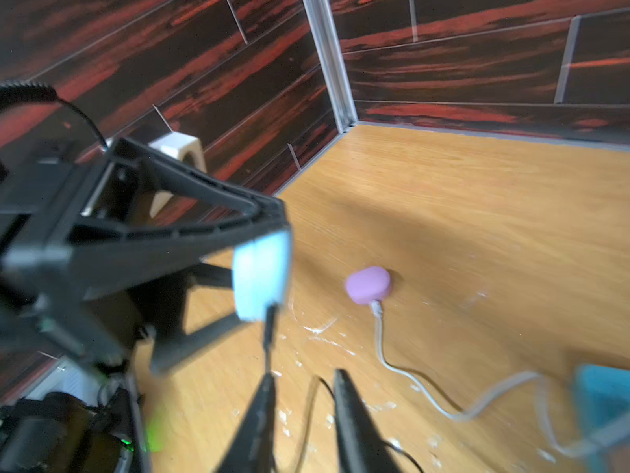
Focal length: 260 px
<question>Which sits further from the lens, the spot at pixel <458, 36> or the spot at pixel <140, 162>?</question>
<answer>The spot at pixel <458, 36> is farther.</answer>
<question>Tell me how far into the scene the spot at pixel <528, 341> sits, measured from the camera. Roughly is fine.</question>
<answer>28 cm, roughly.</answer>
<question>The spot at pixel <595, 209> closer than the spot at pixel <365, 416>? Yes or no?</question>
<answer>no</answer>
